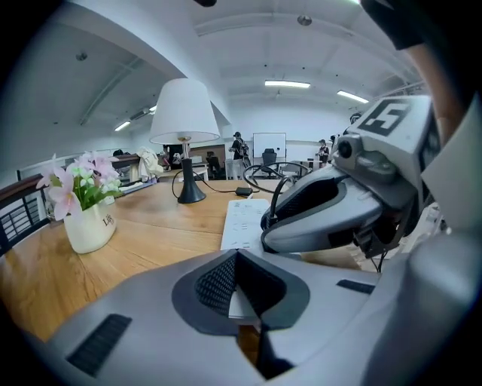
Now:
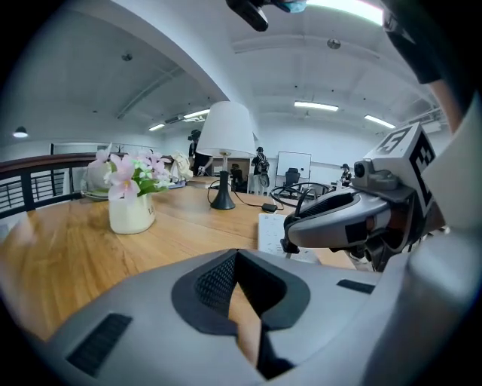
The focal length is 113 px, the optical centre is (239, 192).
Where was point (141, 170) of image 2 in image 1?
[81, 178]
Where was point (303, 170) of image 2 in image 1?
[280, 150]
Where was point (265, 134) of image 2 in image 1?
[237, 117]
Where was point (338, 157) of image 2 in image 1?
[313, 133]
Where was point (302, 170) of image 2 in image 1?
[278, 149]
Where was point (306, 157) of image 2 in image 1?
[282, 137]
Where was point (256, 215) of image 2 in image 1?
[226, 204]
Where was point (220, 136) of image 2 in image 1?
[174, 119]
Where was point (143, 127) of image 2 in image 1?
[108, 129]
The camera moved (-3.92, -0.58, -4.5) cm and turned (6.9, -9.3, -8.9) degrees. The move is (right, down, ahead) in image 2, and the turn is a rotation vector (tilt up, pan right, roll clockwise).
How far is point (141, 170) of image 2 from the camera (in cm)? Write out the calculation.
Match in image 1: (81, 178)
Lens distortion: too large to triangulate
Estimated depth ≈ 17.1 cm
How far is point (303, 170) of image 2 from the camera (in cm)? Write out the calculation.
Match in image 1: (280, 150)
Lens distortion: too large to triangulate
Estimated depth ≈ 371.3 cm
